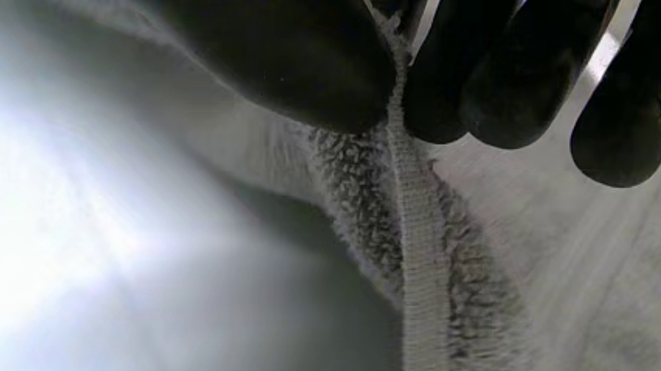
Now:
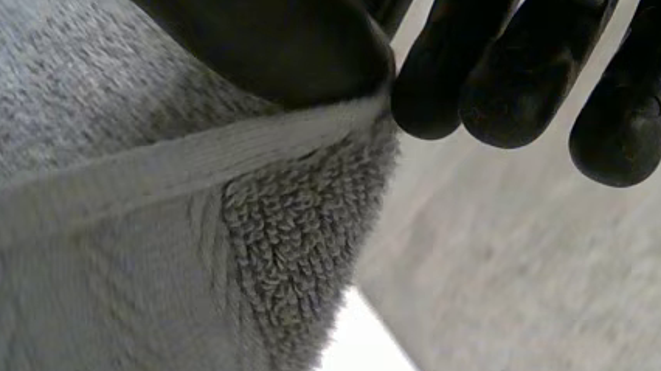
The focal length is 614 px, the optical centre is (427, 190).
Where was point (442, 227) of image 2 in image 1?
out of view
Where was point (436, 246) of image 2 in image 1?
out of view
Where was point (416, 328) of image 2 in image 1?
out of view
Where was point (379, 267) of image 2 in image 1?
out of view
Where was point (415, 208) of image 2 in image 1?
out of view
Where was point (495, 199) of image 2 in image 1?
out of view
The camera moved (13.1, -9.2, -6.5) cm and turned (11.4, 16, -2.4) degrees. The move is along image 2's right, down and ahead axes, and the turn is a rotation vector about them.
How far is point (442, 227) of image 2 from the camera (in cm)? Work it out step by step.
In image 1: out of view, so can't triangulate
Depth ≈ 67.7 cm
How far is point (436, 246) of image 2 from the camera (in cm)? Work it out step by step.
In image 1: out of view, so can't triangulate
Depth ≈ 67.9 cm
